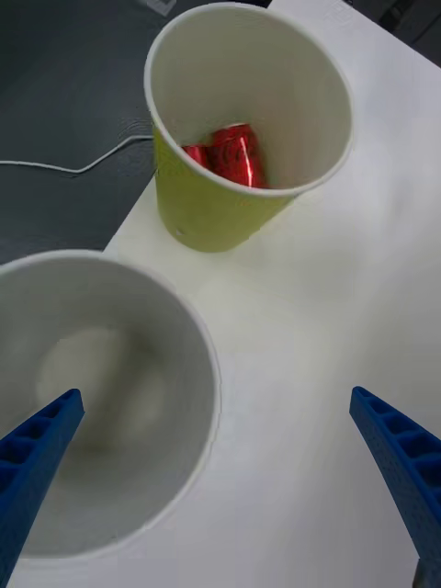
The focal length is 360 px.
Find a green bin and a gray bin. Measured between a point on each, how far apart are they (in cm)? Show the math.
Green bin: at (208, 215), depth ≈ 38.2 cm
Gray bin: at (208, 368), depth ≈ 28.9 cm
Gap across the image ≈ 14.4 cm
Depth gap = 38.2 − 28.9 = 9.3 cm
Straight-line distance = √(gap across the image² + depth gap²) = √(14.4² + 9.3²) = 17.1 cm
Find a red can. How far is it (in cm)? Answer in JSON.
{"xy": [234, 153], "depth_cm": 45.1}
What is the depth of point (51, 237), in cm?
128.5
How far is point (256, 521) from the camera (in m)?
0.471
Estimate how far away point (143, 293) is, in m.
0.326
